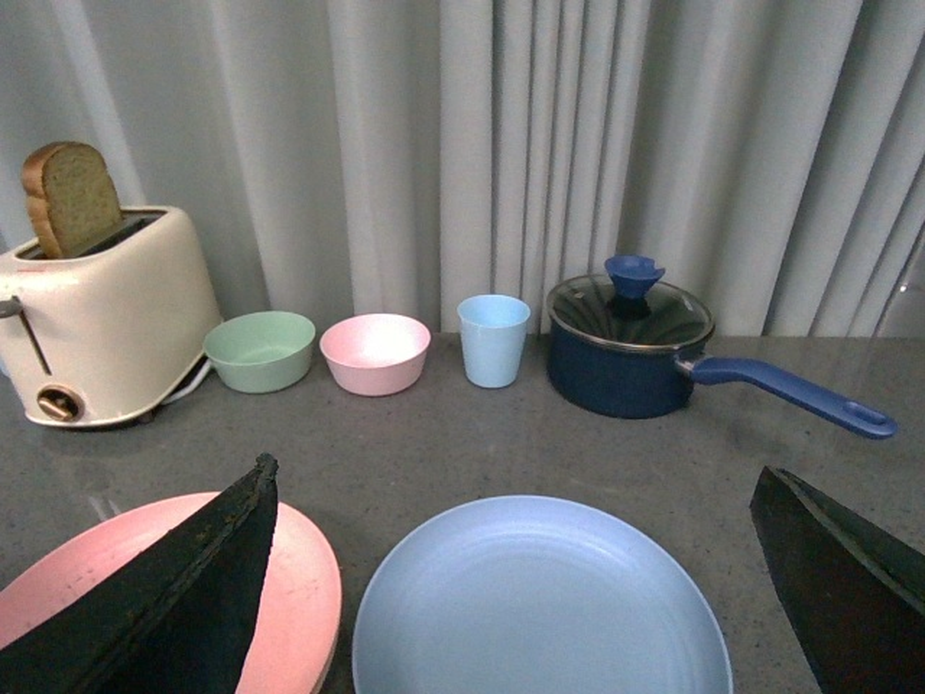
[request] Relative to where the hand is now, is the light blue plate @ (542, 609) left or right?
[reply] With the gripper as reference, the light blue plate @ (542, 609) sits to the right.
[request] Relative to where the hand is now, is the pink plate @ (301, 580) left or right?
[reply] With the gripper as reference, the pink plate @ (301, 580) sits to the left.
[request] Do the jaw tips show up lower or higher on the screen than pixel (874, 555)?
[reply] The jaw tips are higher in the 2D image.
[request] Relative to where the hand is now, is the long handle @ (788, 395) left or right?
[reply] With the gripper as reference, the long handle @ (788, 395) sits to the right.
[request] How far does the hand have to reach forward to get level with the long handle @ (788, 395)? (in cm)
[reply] The gripper's remaining advance to be level with the long handle @ (788, 395) is 30.2 centimetres.
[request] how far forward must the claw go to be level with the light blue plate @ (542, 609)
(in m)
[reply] To be level with the light blue plate @ (542, 609), the gripper must still advance 0.170 metres.
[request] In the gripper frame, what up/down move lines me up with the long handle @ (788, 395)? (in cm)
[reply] The up/down offset of the long handle @ (788, 395) from the tool axis, in the gripper frame, is 18.6 centimetres down.
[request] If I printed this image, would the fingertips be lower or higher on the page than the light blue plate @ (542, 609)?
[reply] The fingertips are higher in the image.
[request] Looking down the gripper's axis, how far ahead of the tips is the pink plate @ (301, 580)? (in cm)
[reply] The fingertips would draw even with the pink plate @ (301, 580) after a forward move of 17.9 centimetres.
